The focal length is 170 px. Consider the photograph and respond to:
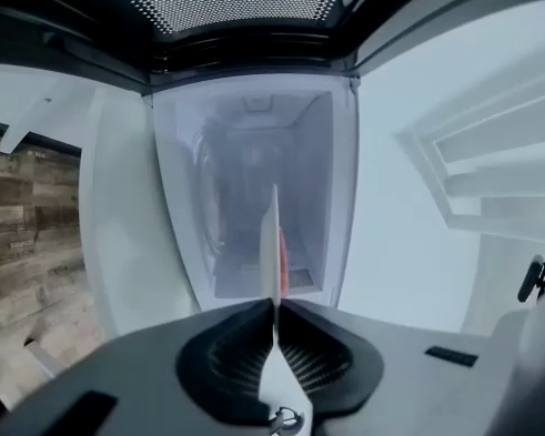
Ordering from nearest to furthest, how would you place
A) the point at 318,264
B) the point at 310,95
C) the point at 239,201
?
the point at 310,95 → the point at 318,264 → the point at 239,201

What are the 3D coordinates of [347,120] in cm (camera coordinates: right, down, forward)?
(8.5, -11.0, 16.4)

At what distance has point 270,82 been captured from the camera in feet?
0.484

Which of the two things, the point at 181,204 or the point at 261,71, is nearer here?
the point at 261,71

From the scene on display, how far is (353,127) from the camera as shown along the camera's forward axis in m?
0.166

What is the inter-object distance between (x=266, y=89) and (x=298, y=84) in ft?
0.109

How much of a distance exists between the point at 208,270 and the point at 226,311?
15.2cm

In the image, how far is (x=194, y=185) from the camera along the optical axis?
200 mm

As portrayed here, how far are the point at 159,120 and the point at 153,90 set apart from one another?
3.4 centimetres

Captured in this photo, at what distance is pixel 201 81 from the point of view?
0.141m

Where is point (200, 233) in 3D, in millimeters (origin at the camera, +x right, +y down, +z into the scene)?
(-94, 20, 208)

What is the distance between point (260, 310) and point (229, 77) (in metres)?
0.209

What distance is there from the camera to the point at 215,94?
0.498 ft

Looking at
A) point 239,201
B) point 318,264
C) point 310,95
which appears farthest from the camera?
point 239,201

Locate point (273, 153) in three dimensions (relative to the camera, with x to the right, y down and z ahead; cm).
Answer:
(0.3, -15.3, 38.3)

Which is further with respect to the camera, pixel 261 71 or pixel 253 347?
pixel 261 71

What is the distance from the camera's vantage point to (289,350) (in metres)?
0.093

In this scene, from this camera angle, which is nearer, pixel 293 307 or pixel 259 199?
pixel 293 307

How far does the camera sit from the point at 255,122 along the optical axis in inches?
13.47

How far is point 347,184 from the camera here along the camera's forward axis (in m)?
0.188

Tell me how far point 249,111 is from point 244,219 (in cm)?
25.4

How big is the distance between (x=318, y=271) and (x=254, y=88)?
0.831ft

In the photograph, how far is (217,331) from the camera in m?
0.064
